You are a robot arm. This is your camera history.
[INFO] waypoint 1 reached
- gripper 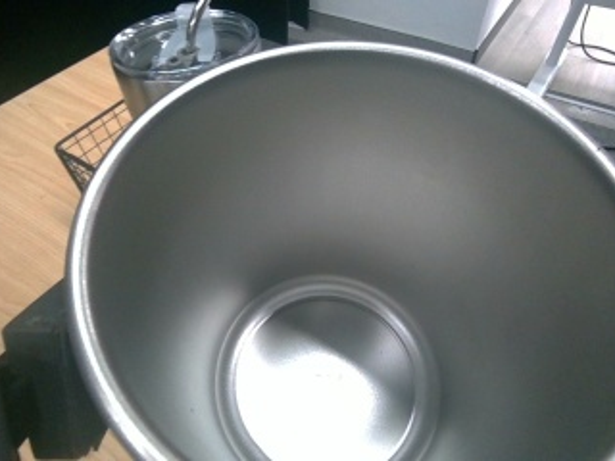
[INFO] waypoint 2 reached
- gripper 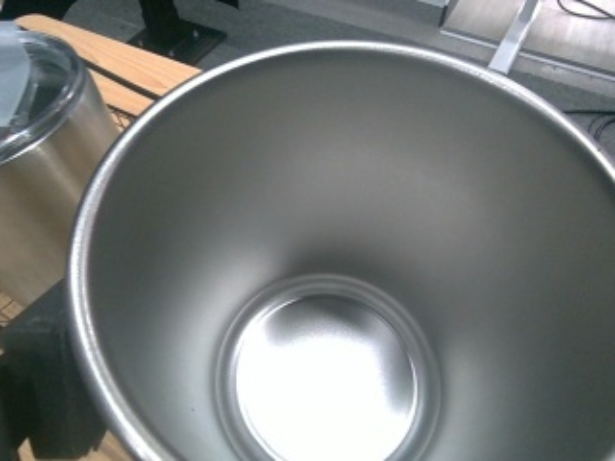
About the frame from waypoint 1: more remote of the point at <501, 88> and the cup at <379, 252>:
The cup at <379, 252>
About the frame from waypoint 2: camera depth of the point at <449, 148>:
9.2 cm
